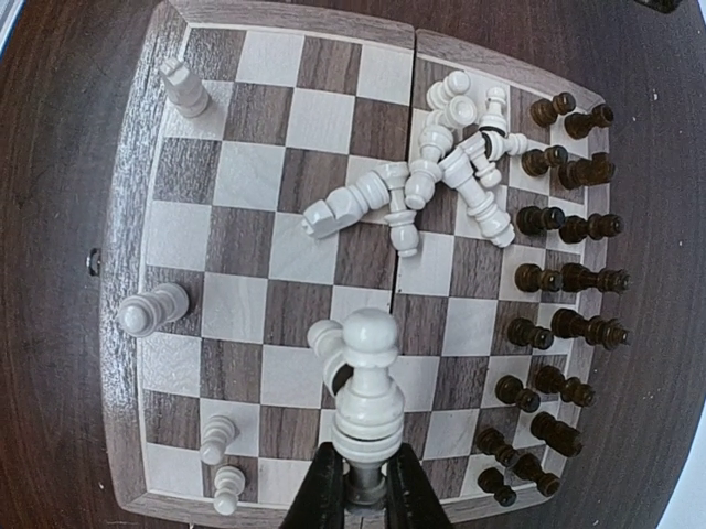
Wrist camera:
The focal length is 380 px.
Camera-to-point at (526, 21) range? -> 21.8 cm
Is it the case that the point at (322, 180) is closer to the camera than the point at (510, 15)? (Y/N) -> Y
What depth would a depth sensor at the camera report for the point at (235, 354)? -> 16.4 cm
Tell me the distance from the viewpoint to the point at (434, 206). -> 17.9 cm
What's the distance to the point at (556, 384) from the camera position? -> 18.3 cm
what depth is the point at (678, 228) at -> 25.6 cm
Between the point at (510, 15) and the point at (434, 206), how far is it? -> 17.1 cm
